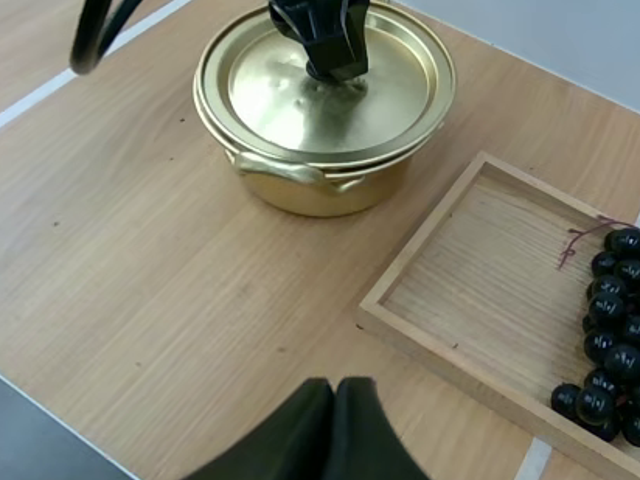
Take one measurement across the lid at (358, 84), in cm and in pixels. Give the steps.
True span ≈ 16.9 cm
Opposite edges: (196, 94), (455, 79)
Span in the image = √((455 - 196)² + (94 - 79)²) = 259 px
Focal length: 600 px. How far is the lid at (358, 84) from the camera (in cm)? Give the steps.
Depth = focal length · true span / span in the image = 600 · 16.9 / 259 = 39.2 cm
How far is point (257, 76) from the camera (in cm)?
39.6
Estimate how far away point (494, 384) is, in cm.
34.2
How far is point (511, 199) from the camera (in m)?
0.440
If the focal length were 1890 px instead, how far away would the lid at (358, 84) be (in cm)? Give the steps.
Depth = focal length · true span / span in the image = 1890 · 16.9 / 259 = 123.3 cm
